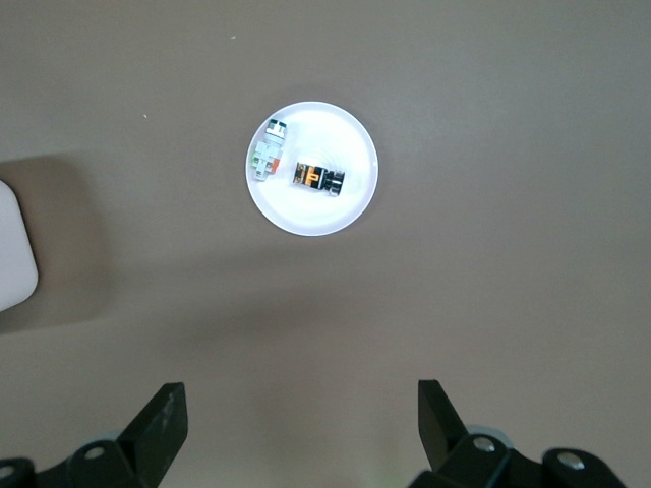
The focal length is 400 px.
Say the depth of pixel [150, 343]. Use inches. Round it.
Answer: Pixel [150, 343] sits 24 inches from the camera.
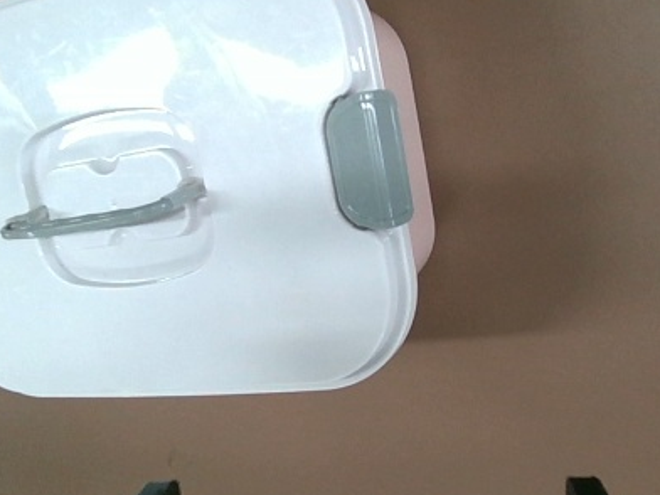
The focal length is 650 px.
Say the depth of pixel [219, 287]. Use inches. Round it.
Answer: Pixel [219, 287] sits 14 inches from the camera.
